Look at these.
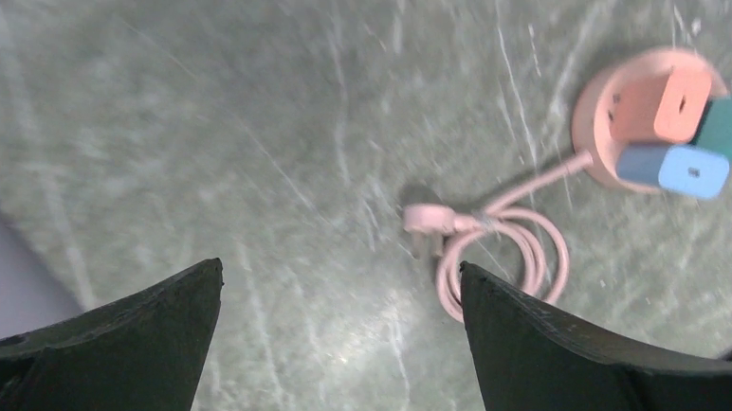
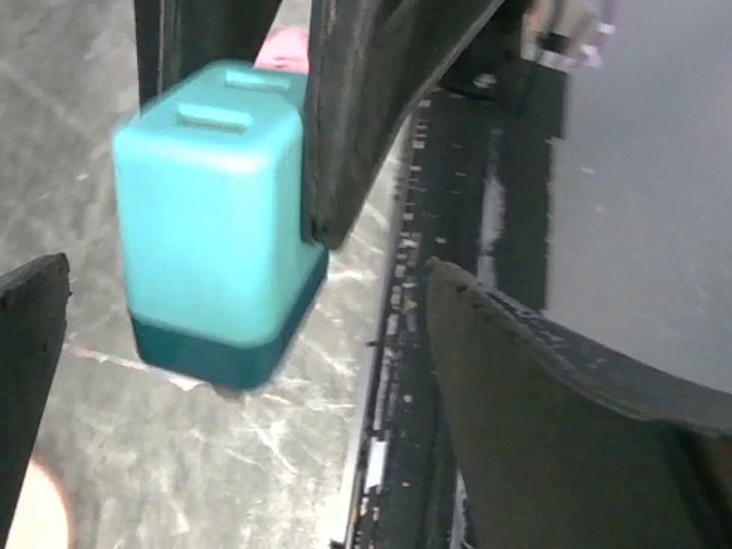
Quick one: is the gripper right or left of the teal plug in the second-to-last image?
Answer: Left.
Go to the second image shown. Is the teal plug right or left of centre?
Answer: Left.
